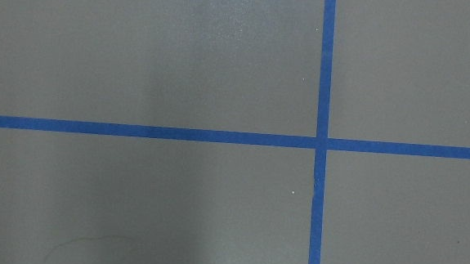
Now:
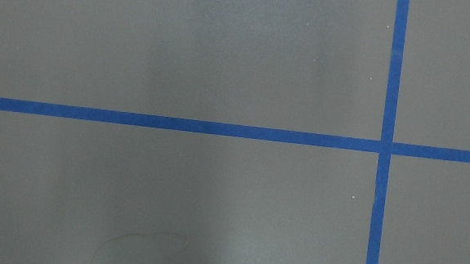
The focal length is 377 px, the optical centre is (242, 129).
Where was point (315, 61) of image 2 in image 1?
[249, 65]
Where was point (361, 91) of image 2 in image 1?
[295, 91]
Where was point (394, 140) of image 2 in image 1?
[328, 137]
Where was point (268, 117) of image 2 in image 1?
[208, 119]
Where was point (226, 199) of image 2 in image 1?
[170, 200]
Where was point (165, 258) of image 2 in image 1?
[113, 261]
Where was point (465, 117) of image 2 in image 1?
[395, 111]
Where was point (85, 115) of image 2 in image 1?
[31, 126]
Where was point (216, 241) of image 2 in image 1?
[162, 242]
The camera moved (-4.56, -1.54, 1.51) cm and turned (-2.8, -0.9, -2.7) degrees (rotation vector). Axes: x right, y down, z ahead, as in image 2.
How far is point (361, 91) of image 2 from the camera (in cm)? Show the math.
In image 1: (295, 91)
Lens distortion: small
With the camera's turn undone = (295, 91) rotated by (2.8, 0.9, 2.7) degrees = (304, 75)
Parallax in x = 304 - 361 = -57 px
Pixels from centre = 304 - 242 = 62 px
Depth = (focal length · move right - pixels from centre · move ahead) / parallax = (377 · (-4.56) - 62 · 1.51) / (-57) = (-1719.12 - 93.62) / (-57) = -1812.74 / (-57) = 31.8 cm
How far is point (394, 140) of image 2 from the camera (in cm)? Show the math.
In image 1: (328, 137)
Lens distortion: small
With the camera's turn undone = (328, 137) rotated by (2.8, 0.9, 2.7) degrees = (334, 123)
Parallax in x = 334 - 394 = -60 px
Pixels from centre = 334 - 242 = 92 px
Depth = (focal length · move right - pixels from centre · move ahead) / parallax = (377 · (-4.56) - 92 · 1.51) / (-60) = (-1719.12 - 138.92) / (-60) = -1858.04 / (-60) = 31.0 cm
